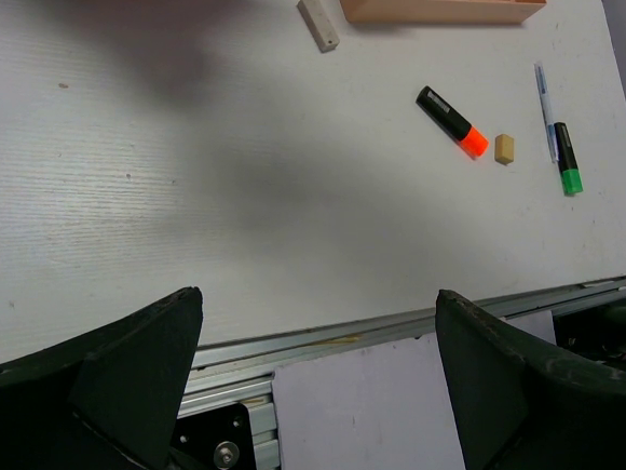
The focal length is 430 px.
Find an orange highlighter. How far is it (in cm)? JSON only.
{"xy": [475, 144], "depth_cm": 50.6}
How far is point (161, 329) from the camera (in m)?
0.115
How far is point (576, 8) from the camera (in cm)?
71.0
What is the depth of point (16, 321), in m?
0.280
